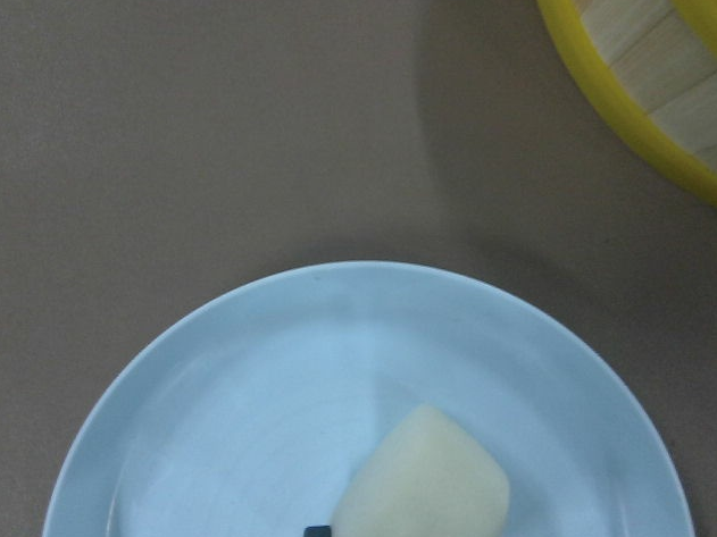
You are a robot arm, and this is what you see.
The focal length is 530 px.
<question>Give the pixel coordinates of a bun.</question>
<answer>(426, 484)</answer>
